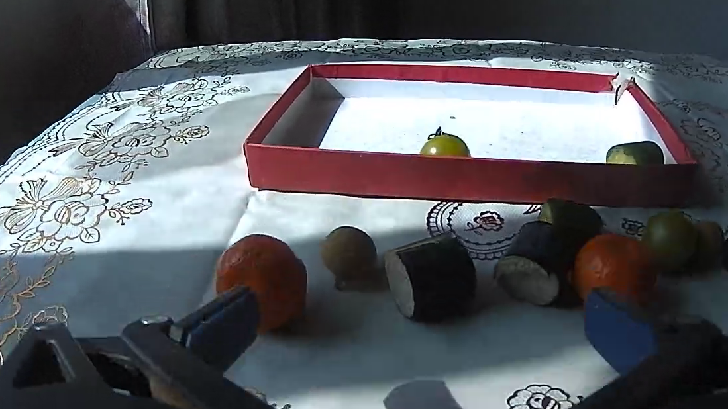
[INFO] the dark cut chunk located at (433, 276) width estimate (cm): 4.2
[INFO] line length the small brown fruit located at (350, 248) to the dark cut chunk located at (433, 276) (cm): 5.0
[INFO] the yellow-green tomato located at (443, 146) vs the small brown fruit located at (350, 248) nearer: small brown fruit
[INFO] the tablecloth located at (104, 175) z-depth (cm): 33.8
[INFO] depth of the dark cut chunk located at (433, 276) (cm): 22.1
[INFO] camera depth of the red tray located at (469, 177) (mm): 313
